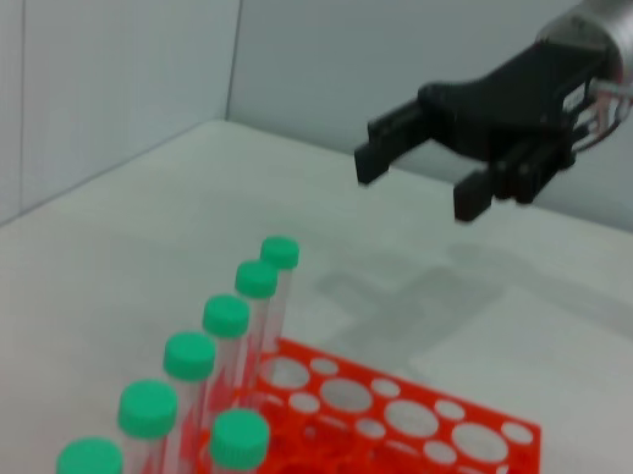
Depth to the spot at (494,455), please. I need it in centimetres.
46.6
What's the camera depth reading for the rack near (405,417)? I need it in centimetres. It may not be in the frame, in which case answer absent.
47.9
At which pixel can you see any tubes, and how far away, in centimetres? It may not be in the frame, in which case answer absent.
(226,331), 33.3 centimeters
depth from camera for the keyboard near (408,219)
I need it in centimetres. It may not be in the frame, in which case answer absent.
absent
